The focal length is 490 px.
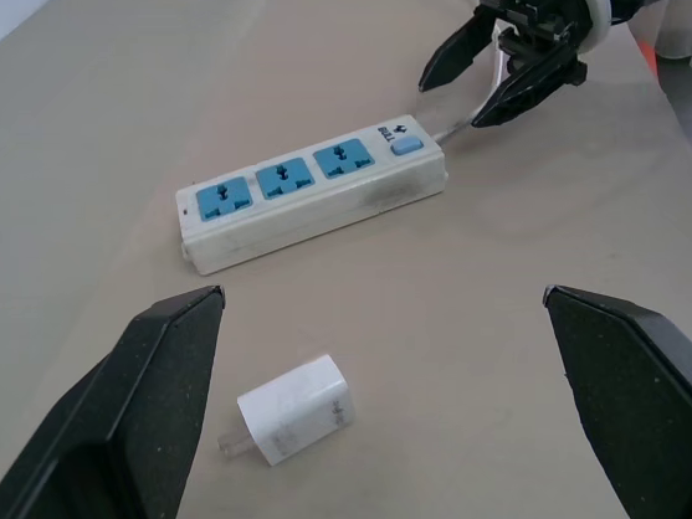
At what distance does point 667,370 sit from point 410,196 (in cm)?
25.9

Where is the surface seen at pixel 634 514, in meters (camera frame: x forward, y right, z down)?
(0.074, 0.044, 0.039)

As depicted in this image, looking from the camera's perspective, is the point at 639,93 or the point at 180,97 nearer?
the point at 639,93

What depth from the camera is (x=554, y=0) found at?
0.295m

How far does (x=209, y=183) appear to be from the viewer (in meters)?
0.324

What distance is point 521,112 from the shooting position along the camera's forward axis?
1.045 feet

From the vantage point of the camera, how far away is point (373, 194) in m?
0.309

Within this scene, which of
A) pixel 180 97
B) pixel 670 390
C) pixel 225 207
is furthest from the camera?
pixel 180 97

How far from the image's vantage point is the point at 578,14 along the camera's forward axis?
0.975 ft

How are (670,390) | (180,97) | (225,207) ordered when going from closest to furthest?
(670,390), (225,207), (180,97)

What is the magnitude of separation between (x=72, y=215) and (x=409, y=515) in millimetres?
313

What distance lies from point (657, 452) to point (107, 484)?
0.074 m

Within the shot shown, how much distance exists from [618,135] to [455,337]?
0.659 ft

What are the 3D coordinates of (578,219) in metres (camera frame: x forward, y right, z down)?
(0.291, 0.138, -0.024)

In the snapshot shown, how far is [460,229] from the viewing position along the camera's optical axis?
0.301 m

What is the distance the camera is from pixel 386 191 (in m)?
0.312

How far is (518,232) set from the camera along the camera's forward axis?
291mm

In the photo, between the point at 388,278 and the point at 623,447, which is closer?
the point at 623,447

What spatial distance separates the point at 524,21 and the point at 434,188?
0.390 feet

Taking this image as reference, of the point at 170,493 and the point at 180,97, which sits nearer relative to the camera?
the point at 170,493

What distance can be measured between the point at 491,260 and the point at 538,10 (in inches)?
6.12

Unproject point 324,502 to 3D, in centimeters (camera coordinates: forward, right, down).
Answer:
(20.3, -0.9, 10.2)

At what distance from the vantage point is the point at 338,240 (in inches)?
12.26
